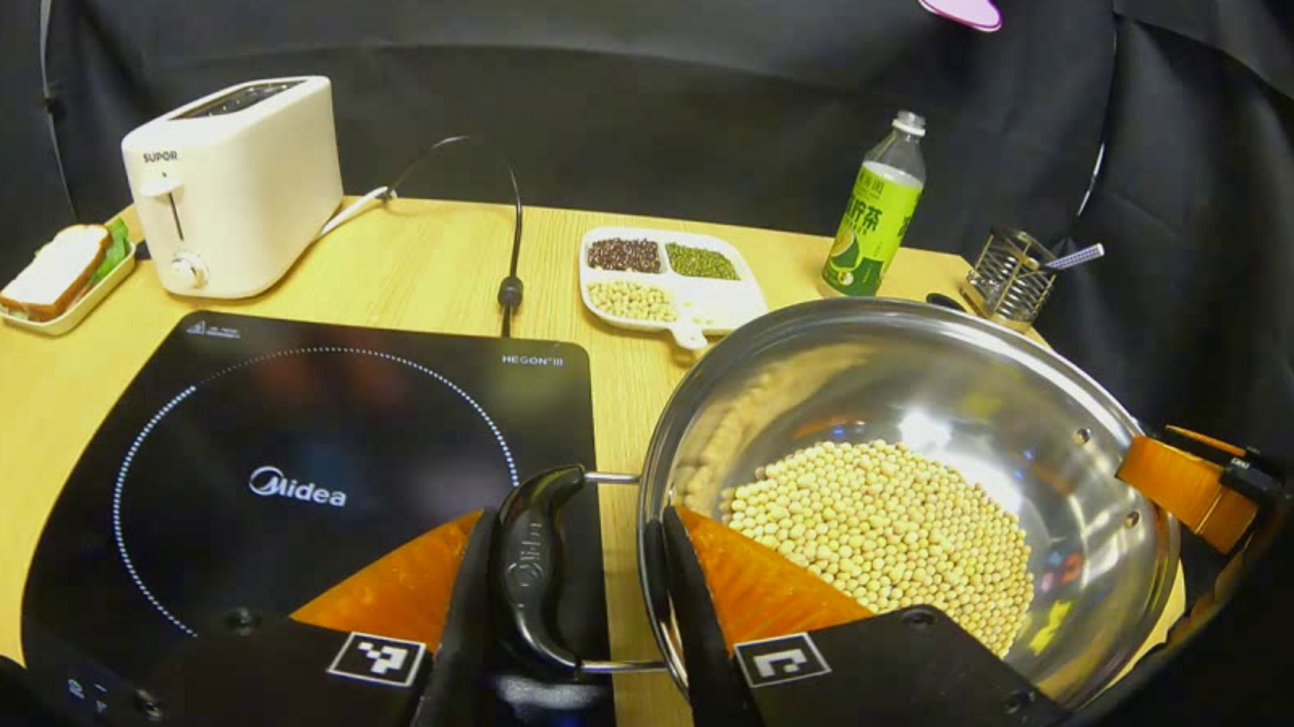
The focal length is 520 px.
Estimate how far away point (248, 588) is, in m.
0.131
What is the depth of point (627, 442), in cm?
27.3
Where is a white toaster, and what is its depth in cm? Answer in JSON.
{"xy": [235, 156], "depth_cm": 28.0}
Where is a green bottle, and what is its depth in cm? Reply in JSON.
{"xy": [891, 172], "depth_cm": 33.5}
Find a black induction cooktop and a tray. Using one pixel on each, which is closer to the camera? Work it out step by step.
Black induction cooktop: pixel (300, 439), depth ≈ 20.5 cm
Tray: pixel (718, 301), depth ≈ 38.0 cm
Depths: 20.5 < 38.0
Closer: black induction cooktop
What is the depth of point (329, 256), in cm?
42.2
